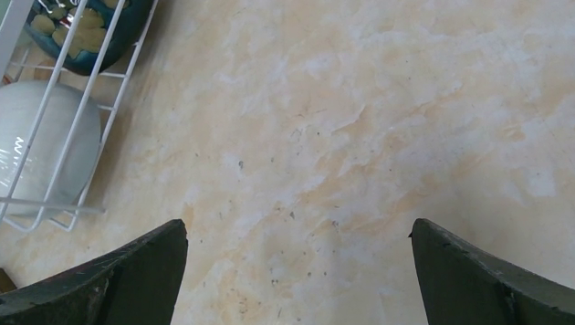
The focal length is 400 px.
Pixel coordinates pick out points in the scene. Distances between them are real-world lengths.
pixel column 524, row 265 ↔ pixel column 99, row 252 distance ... 30.7 centimetres
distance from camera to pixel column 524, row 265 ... 17.0 centimetres
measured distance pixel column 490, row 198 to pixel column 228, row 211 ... 16.2 centimetres
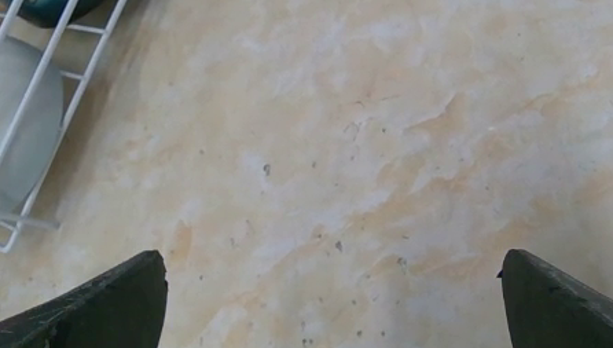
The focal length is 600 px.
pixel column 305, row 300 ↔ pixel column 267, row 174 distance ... 6.5 centimetres
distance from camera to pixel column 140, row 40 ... 36.6 centimetres
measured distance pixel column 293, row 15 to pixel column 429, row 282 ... 15.7 centimetres
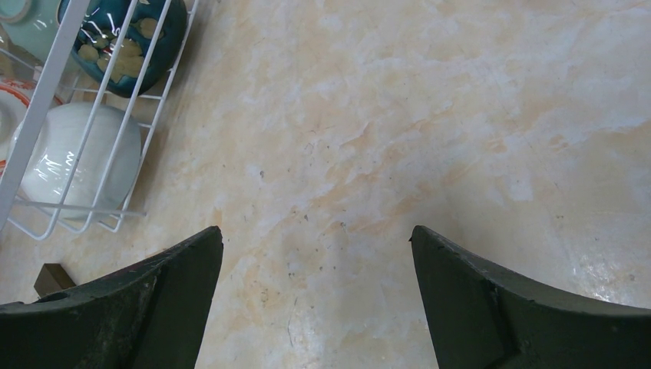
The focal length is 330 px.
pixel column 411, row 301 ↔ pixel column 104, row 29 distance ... 32.4 centimetres
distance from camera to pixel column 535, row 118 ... 18.1 centimetres
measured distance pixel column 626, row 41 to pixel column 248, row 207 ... 25.3 centimetres
